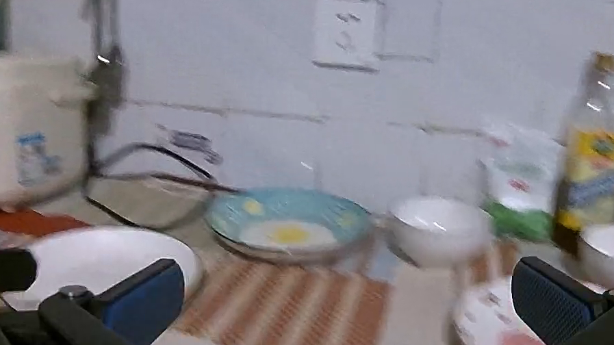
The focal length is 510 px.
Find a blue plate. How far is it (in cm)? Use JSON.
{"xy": [256, 222], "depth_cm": 64.6}
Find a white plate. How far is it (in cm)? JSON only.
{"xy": [96, 259], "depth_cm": 48.8}
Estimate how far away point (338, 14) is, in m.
0.681
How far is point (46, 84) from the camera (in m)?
0.611
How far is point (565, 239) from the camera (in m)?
0.623
